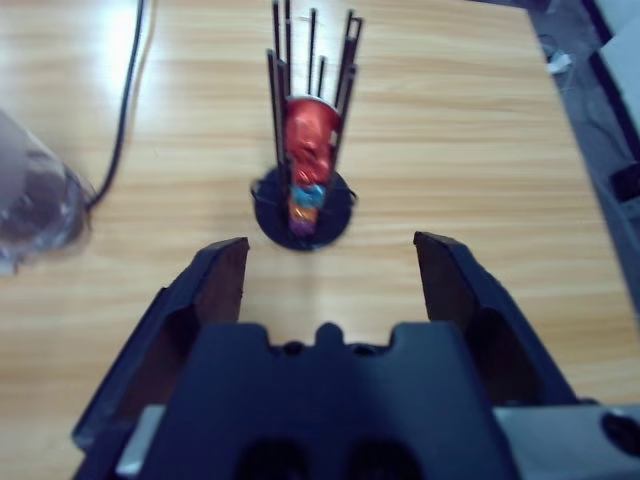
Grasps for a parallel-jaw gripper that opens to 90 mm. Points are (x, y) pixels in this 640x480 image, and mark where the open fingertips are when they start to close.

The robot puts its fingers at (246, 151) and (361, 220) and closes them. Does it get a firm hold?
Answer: No

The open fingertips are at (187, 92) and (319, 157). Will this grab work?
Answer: No

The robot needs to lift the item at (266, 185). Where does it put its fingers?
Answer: [[250, 88], [366, 109]]

